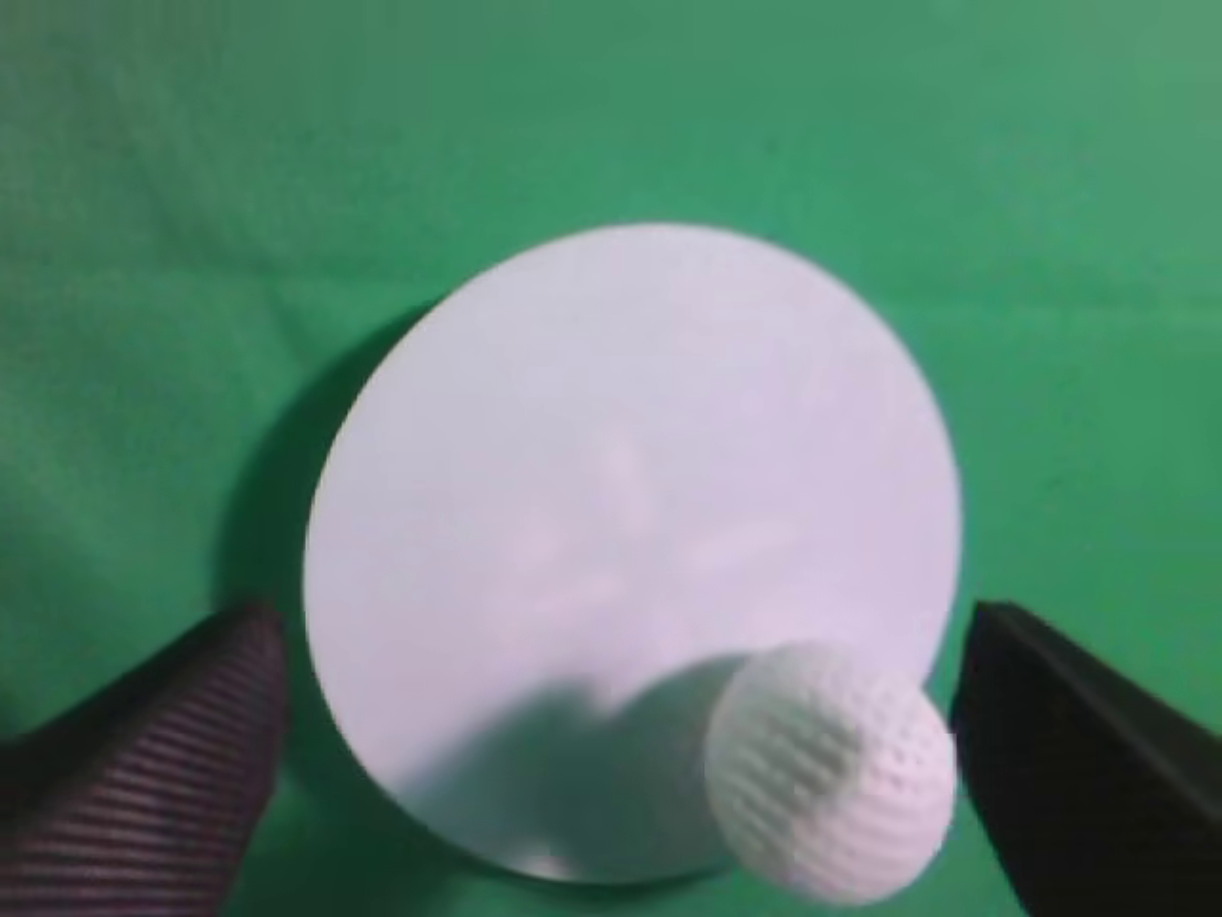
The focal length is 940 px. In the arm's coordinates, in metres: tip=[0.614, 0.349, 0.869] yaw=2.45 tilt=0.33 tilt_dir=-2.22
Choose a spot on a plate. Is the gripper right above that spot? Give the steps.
Plate: pixel (611, 480)
Spot straight below the gripper: (628, 594)
Gap right in the picture ≈ -0.003 m
Gap up in the picture ≈ 0.021 m
Picture right, in the arm's axes = (cos(yaw), sin(yaw)) = (cos(2.45), sin(2.45)) = (-0.770, 0.638)
Picture up, in the arm's axes = (-sin(yaw), cos(yaw)) = (-0.638, -0.770)
Move = gap right × picture right + gap up × picture up = -0.003 × (-0.770, 0.638) + 0.021 × (-0.638, -0.770) = (-0.011, -0.018) m
New position = tip + move = (0.614, 0.349) + (-0.011, -0.018) = (0.603, 0.331) m
Distance to move = √((-0.011)² + (-0.018)²) = 0.021 m
Lined up (within 0.02 m)? 0.021 ≥ 0.02, so no
